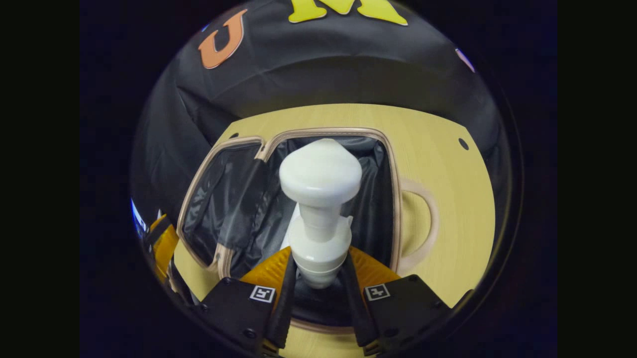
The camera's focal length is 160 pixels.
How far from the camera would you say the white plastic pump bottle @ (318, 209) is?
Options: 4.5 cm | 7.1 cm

7.1 cm

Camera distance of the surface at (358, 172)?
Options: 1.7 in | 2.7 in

2.7 in

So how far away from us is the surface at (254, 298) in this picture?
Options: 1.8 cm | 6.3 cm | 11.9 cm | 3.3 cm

6.3 cm

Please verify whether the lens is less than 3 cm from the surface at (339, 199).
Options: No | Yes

No

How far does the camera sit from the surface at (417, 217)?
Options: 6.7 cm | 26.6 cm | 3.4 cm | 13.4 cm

26.6 cm

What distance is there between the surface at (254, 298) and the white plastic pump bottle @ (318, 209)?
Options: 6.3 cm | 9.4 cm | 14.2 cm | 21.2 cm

6.3 cm

